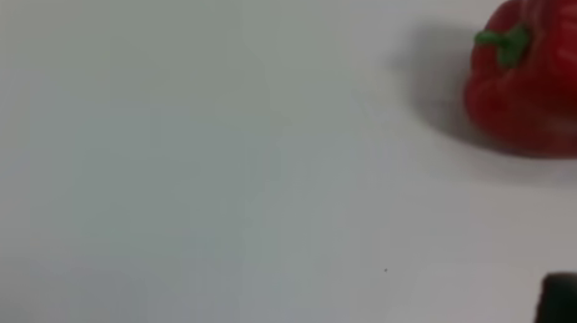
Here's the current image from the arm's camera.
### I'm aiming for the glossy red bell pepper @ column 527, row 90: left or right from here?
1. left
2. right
2

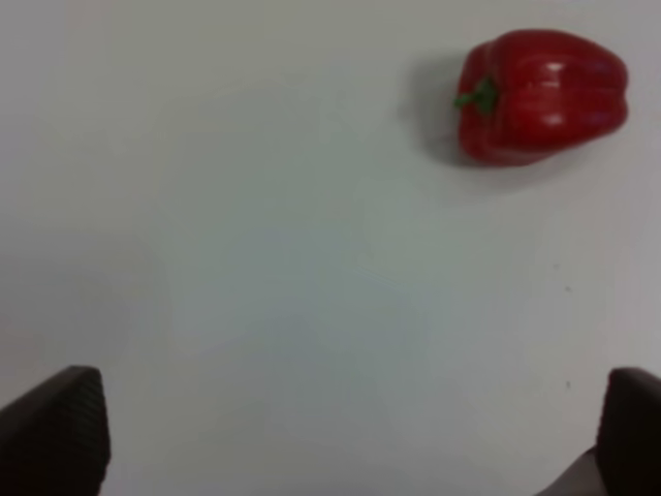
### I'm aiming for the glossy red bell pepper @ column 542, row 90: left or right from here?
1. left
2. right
2

